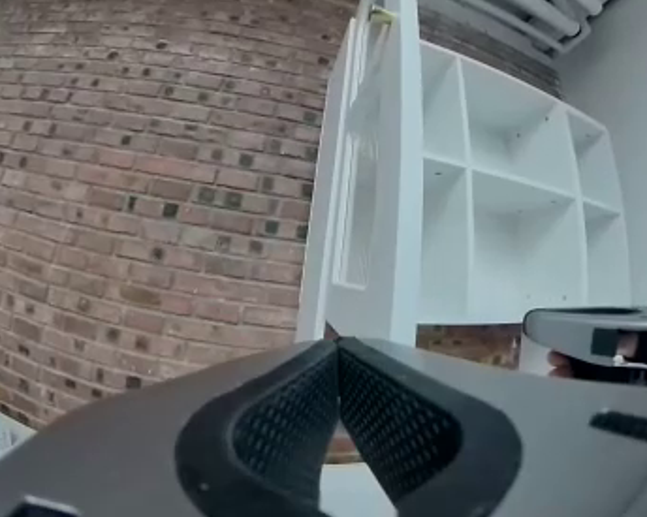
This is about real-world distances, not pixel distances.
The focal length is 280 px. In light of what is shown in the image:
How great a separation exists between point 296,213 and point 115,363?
628 millimetres

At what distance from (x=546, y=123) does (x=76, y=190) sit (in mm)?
1414

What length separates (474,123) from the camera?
798 millimetres

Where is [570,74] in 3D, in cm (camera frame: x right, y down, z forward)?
(133.6, -90.0, 99.4)

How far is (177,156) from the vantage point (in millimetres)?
694

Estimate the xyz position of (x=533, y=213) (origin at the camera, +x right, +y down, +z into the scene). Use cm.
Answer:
(64.0, -11.0, 74.3)

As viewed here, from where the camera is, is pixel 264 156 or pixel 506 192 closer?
pixel 506 192

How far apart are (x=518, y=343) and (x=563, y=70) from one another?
1442mm

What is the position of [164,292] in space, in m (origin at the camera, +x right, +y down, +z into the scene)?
(-0.400, 0.099, 0.685)

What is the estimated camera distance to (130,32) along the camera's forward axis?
0.653 m

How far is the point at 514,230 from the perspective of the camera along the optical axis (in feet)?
2.673

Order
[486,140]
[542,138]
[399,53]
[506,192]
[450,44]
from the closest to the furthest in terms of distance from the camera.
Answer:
[399,53], [506,192], [542,138], [486,140], [450,44]

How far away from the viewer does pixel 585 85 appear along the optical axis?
93.1 centimetres

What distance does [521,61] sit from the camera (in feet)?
3.312

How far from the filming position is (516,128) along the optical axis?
77.7 cm

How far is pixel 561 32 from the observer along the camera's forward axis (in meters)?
0.796

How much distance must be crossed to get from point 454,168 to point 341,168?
24.6 centimetres

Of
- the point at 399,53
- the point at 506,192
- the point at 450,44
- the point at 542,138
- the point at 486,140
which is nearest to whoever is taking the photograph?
the point at 399,53

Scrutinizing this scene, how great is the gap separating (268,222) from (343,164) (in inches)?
13.43

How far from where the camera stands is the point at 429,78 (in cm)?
62.4

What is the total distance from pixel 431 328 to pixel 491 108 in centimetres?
70.3

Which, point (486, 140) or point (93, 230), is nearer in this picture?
point (93, 230)
